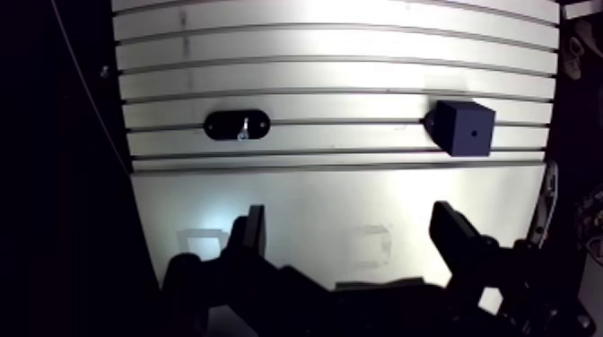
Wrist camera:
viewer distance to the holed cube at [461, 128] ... 0.469 metres.
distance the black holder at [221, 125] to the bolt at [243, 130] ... 0.048 metres.
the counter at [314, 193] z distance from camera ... 0.574 metres.
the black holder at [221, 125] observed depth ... 0.522 metres.
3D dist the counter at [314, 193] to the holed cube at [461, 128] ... 0.261 metres.
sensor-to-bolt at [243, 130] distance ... 0.496 metres.
